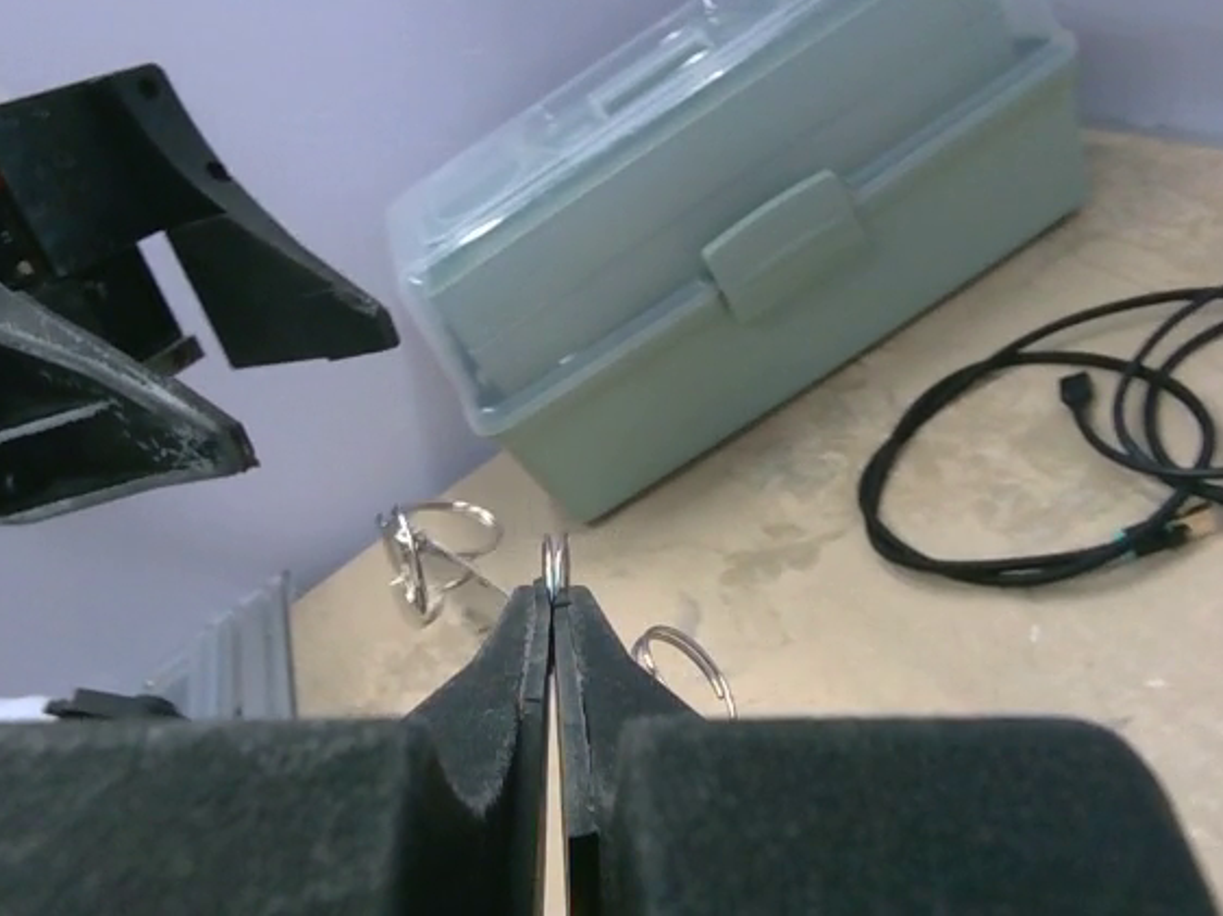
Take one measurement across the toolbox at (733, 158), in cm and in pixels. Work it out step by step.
Actual size ~ 25.4 cm
Edge pixels: (650, 31), (860, 351)
Size in the image = sqrt((860 - 650)**2 + (351 - 31)**2) = 383 px
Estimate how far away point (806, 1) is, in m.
0.531
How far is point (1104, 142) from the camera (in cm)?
65.9
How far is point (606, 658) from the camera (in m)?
0.103
